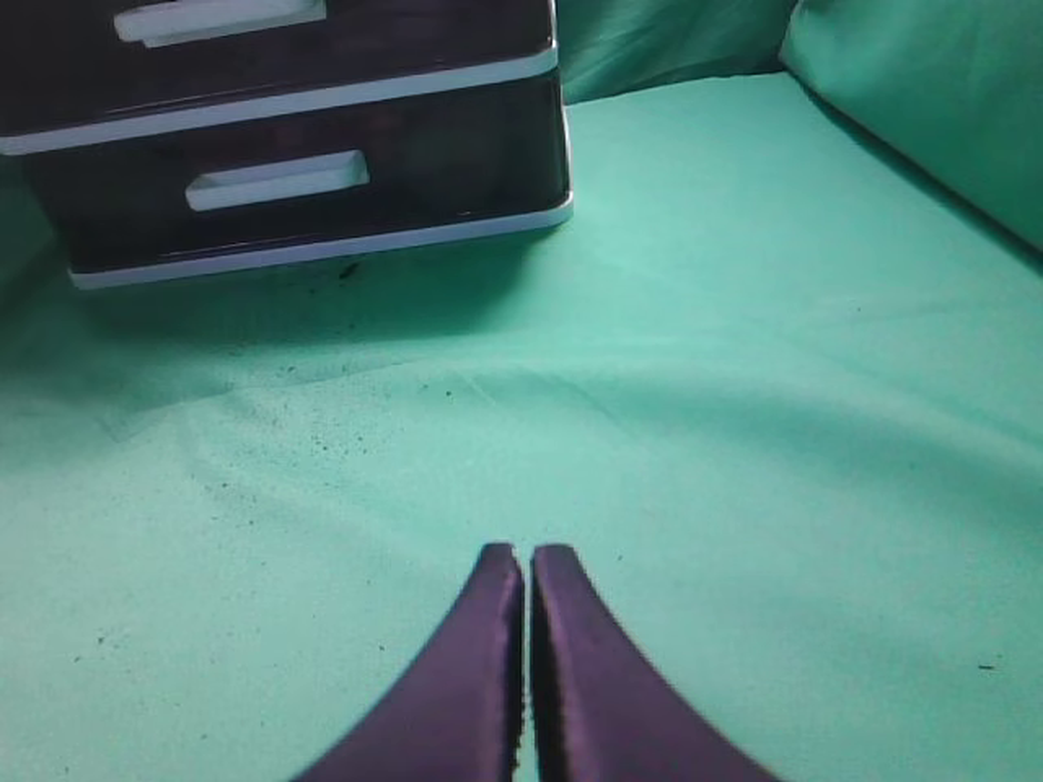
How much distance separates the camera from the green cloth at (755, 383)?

Seen from the camera, the green cloth at (755, 383) lies at a depth of 32.3 centimetres.

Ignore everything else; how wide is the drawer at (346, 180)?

The estimated width of the drawer at (346, 180) is 8.3 centimetres.

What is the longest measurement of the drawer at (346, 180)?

Measured end to end, the drawer at (346, 180) is approximately 31.9 centimetres.

